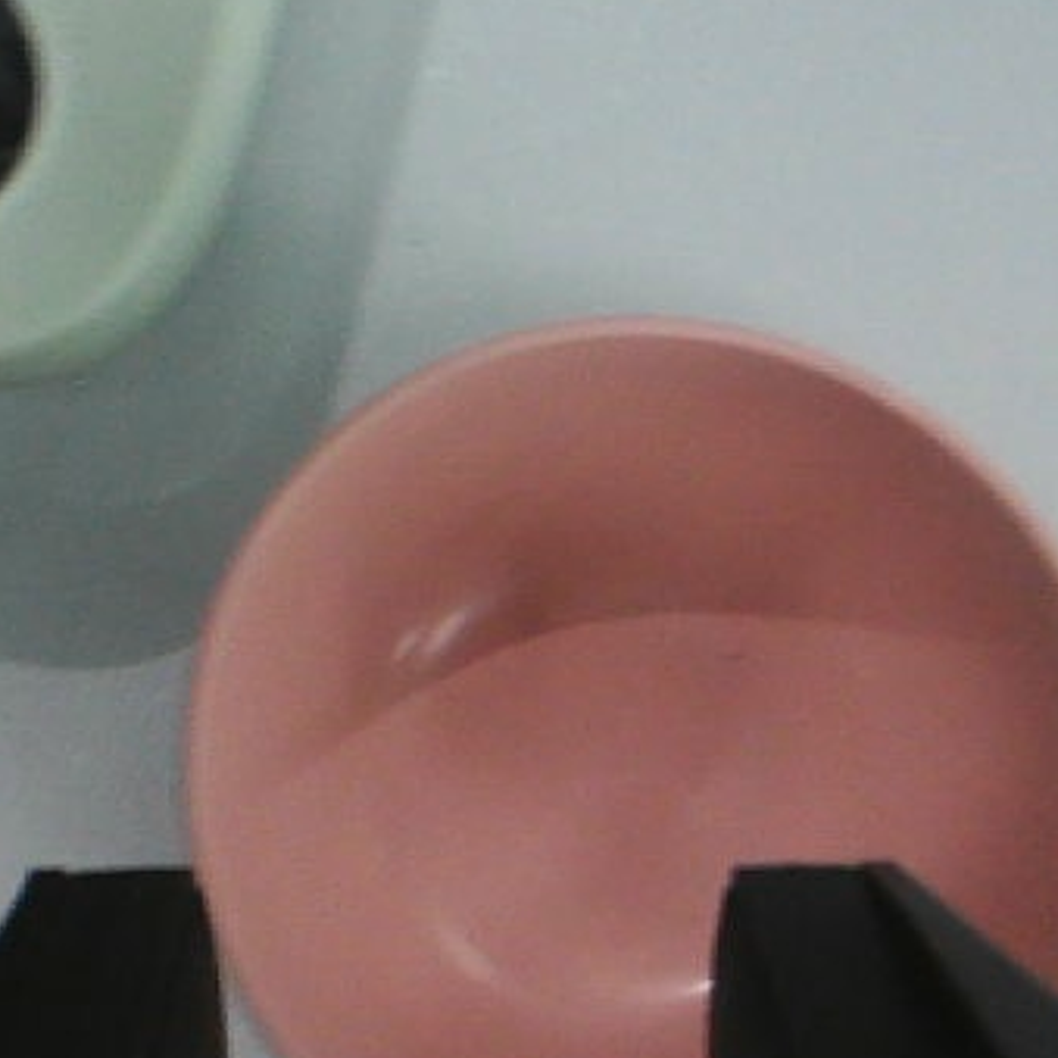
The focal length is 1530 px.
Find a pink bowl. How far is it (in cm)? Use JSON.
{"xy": [631, 613], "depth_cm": 26.1}
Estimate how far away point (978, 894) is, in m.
0.25
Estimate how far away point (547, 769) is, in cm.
26.6
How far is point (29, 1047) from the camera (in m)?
0.09
